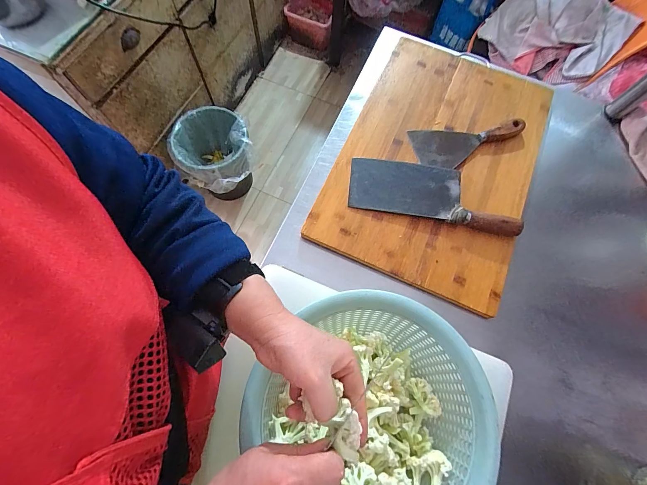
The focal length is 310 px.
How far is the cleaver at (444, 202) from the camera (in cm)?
53.4
